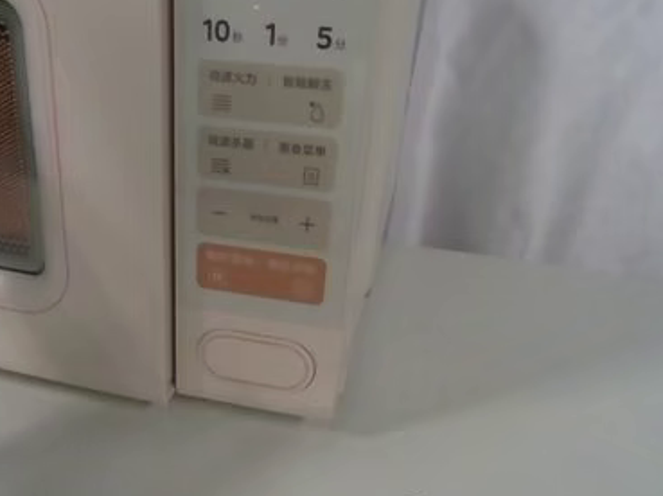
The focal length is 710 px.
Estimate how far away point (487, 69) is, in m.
0.579
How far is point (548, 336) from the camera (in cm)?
45.0
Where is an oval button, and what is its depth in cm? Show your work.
Location: (254, 362)
Opposite edges: (200, 350), (316, 370)
Apparent size = sqrt((316 - 200)^2 + (370 - 350)^2) = 118 px
True size ≈ 5.6 cm
Distance = focal length * true size / apparent size = 710 * 5.6 / 118 = 33.7 cm
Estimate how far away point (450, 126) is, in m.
0.608
